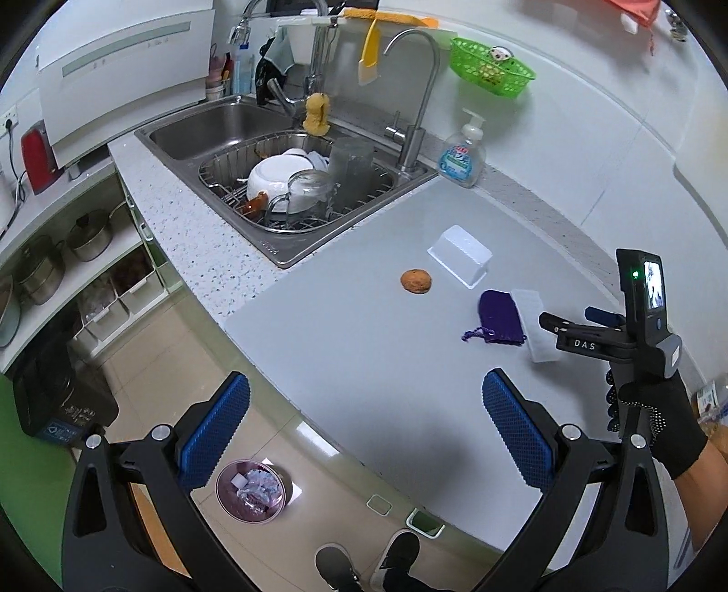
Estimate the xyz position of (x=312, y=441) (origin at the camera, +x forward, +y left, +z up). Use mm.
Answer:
(915, 185, -538)

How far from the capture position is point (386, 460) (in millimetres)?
206

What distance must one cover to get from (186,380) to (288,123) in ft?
3.326

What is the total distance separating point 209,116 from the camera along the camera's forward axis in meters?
0.662

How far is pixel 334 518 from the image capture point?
750mm

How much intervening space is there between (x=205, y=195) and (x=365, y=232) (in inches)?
10.04

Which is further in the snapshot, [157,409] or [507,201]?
[157,409]

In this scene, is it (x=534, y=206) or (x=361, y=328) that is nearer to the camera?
(x=361, y=328)

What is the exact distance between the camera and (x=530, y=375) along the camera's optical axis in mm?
280

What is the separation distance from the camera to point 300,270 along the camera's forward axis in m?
0.311

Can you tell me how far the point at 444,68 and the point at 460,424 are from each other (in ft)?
2.044

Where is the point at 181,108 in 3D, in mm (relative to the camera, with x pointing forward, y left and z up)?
(607, 588, 603)

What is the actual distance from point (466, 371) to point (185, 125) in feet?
3.127

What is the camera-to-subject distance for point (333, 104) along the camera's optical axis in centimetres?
62.3

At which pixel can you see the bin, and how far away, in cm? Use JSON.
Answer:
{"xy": [254, 491], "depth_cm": 71.6}

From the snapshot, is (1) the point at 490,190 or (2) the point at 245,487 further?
(2) the point at 245,487

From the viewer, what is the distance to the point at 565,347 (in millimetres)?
210

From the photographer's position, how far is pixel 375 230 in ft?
1.237
